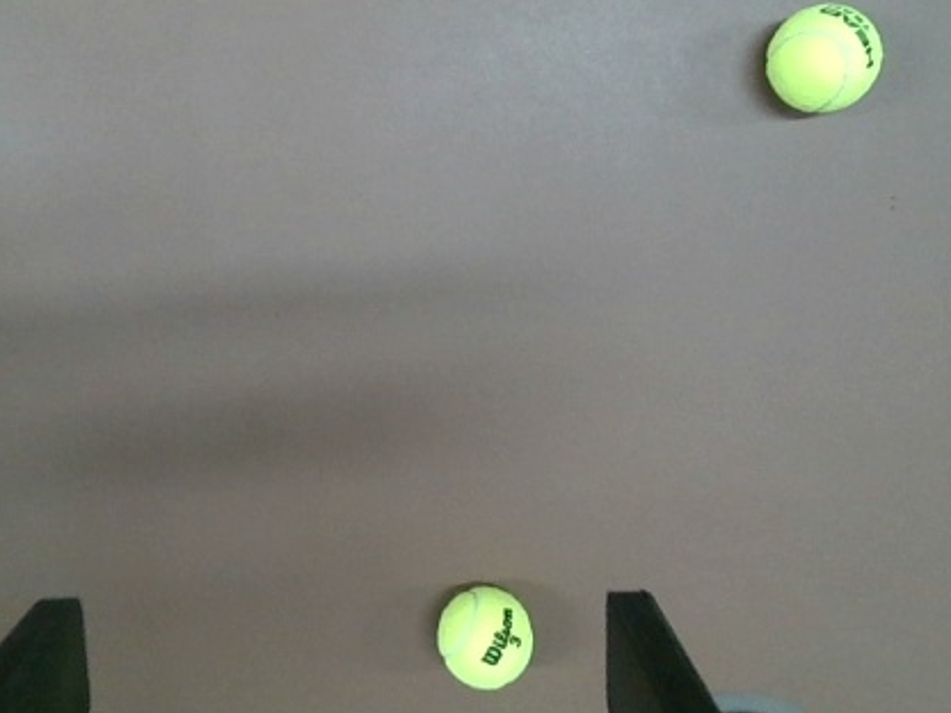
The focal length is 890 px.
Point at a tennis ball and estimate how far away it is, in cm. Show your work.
Pixel: (485, 636)
Edge pixels: (484, 586), (484, 691)
Apparent size = 691 − 586 = 105 px
Physical size ≈ 7.0 cm
Distance from the camera = focal length × physical size ÷ apparent size = 890 × 7.0 ÷ 105 = 59.3 cm
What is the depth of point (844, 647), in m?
0.657
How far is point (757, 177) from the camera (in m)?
0.606
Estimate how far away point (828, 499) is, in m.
0.639
